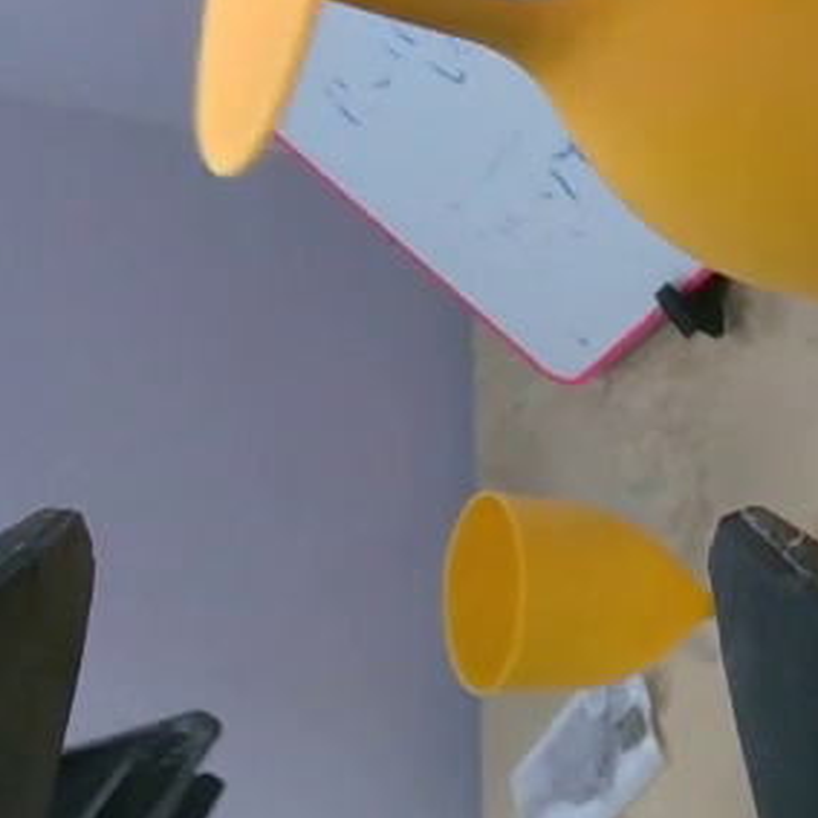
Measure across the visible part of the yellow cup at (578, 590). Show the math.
Actual span ~ 7.4 cm
Endpoints: (578, 504), (578, 686)
Apparent span = 686 - 504 = 182 px
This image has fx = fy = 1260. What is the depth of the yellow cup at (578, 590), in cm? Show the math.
Depth = focal length * actual span / apparent span = 1260 * 7.4 / 182 = 51.2 cm
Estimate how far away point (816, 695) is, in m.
0.114
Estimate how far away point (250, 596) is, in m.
0.919
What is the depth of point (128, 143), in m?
1.005
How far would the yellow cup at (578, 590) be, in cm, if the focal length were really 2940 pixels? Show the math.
Depth = focal length * actual span / apparent span = 2940 * 7.4 / 182 = 119.5 cm
